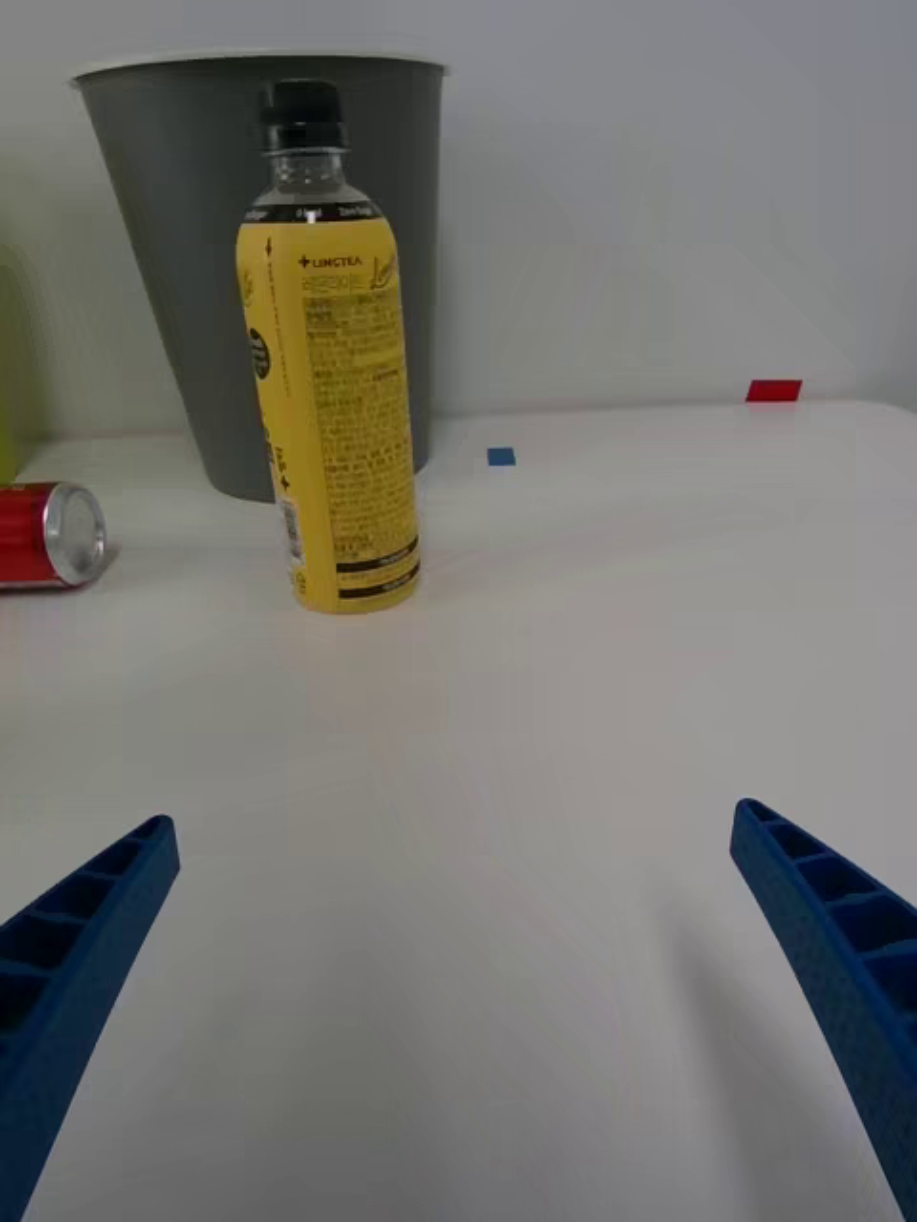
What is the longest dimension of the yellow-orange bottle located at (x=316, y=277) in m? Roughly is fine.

0.20 metres

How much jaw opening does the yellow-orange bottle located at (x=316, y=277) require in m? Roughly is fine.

0.06 metres

